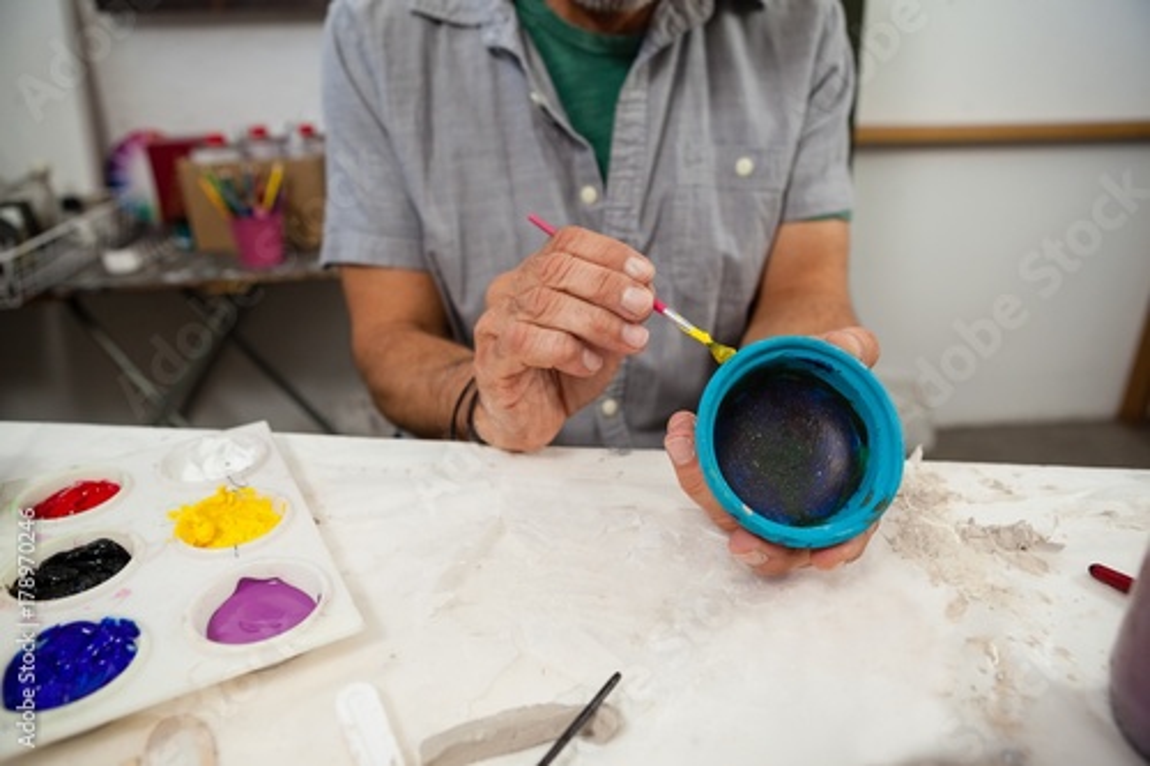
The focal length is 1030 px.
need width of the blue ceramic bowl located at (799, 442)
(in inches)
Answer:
4.8
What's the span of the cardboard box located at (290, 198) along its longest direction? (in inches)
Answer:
7.6
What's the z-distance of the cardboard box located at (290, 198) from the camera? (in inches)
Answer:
55.2
